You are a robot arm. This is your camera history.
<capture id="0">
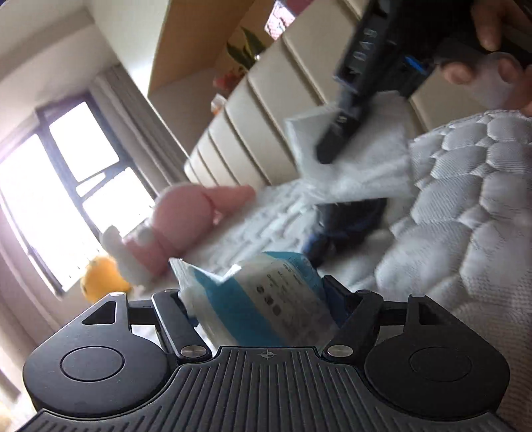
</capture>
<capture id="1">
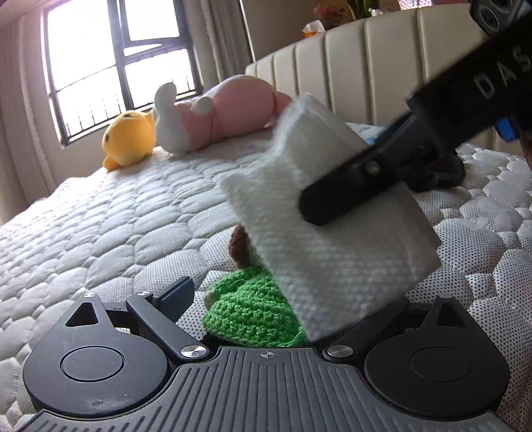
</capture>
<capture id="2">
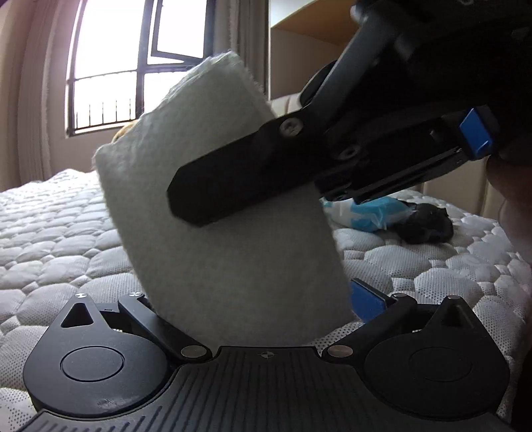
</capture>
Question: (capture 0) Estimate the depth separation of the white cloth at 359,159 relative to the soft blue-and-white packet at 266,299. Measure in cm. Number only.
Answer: 6.2

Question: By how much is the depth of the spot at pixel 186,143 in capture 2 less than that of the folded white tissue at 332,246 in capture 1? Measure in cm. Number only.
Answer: 3.2

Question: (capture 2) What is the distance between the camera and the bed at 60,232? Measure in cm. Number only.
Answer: 30.8

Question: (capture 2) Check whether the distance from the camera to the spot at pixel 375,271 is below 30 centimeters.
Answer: yes

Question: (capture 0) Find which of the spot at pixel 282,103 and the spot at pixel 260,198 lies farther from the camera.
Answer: spot at pixel 260,198

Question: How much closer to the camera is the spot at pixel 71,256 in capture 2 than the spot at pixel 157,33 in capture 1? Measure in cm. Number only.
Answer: 128.7

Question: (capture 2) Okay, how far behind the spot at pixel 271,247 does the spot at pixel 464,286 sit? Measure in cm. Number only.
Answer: 10.6

